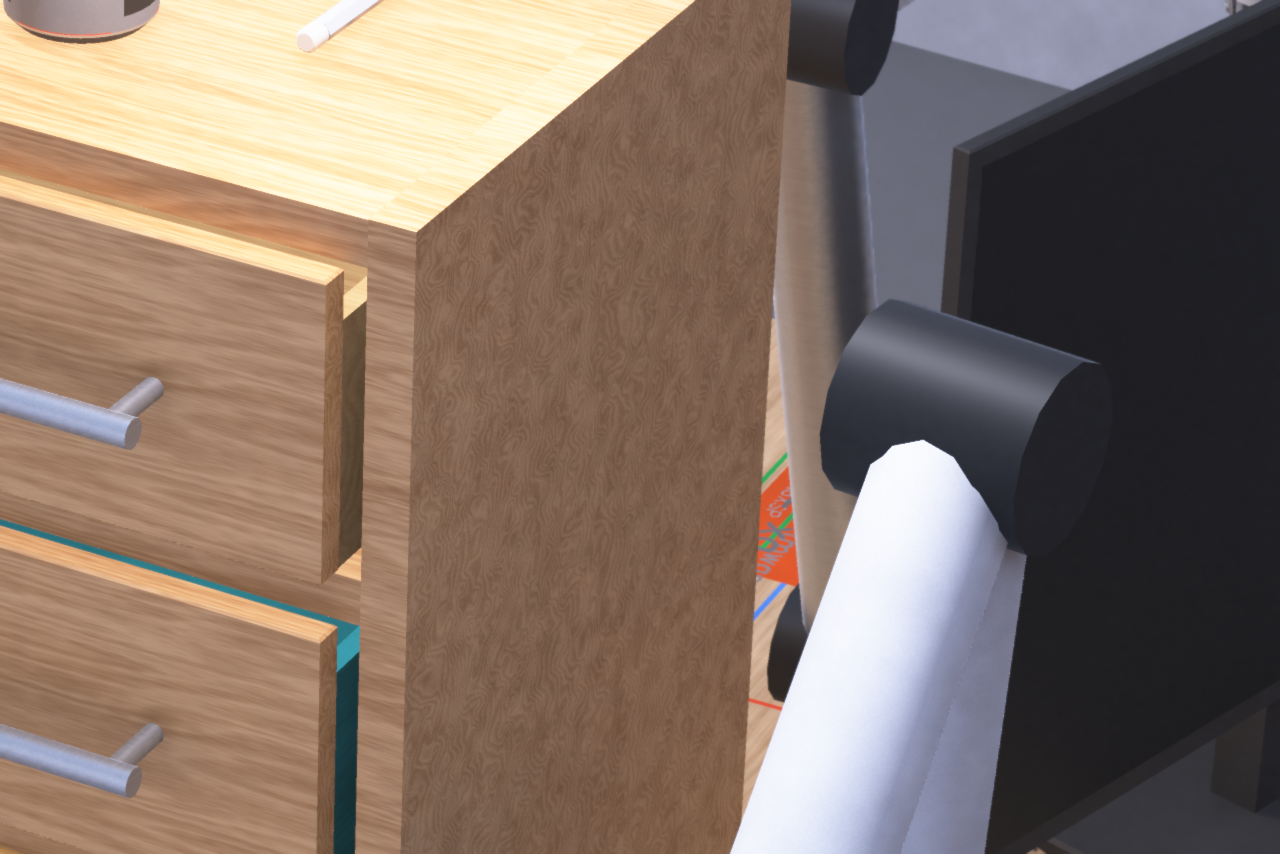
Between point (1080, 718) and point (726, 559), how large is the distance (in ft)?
0.946

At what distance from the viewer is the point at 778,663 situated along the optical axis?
96.48 inches

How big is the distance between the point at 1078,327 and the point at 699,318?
10.21 inches

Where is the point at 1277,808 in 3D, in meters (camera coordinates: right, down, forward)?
(0.285, 0.171, 2.533)

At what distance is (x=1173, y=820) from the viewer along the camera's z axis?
8.269 ft

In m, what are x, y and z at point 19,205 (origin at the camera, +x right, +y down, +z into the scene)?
(-0.203, -0.072, 1.854)

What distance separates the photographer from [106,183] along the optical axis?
1849 mm

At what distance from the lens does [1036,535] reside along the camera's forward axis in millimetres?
1759

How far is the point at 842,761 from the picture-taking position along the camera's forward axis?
170.0 centimetres

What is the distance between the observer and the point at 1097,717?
237.3 cm

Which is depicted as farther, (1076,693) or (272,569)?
(1076,693)

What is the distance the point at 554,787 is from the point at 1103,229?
1.196 feet

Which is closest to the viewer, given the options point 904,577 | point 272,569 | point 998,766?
point 904,577

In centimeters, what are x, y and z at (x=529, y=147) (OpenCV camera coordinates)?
(-3.6, -9.2, 186.4)

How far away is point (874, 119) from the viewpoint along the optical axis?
4.842m

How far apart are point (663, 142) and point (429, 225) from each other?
0.180 metres

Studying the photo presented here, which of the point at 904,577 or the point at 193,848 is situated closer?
the point at 904,577

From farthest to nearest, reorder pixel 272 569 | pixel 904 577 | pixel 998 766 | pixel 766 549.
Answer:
pixel 766 549 > pixel 998 766 > pixel 272 569 > pixel 904 577

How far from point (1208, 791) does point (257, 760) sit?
2.432 ft

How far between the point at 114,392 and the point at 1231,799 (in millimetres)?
816

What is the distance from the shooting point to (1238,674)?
96.47 inches

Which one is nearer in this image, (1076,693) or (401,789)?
(401,789)

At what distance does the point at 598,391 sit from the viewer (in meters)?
1.971
